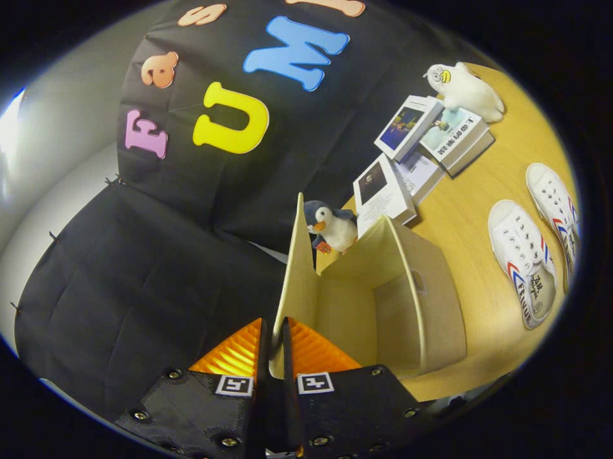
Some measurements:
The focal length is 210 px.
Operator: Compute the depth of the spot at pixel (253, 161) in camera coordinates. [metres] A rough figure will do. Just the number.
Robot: 0.83
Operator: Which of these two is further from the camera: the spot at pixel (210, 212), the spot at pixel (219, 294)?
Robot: spot at pixel (210, 212)
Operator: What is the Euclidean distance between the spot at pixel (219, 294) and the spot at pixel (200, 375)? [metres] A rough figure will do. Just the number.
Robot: 0.90
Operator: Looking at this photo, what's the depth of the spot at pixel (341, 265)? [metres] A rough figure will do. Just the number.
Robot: 0.38
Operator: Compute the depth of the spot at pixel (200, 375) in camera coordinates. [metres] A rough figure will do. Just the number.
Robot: 0.06
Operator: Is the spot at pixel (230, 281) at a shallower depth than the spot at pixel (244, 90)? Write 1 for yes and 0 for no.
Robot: 0
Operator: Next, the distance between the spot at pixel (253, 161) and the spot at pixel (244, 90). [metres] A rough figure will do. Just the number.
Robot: 0.36
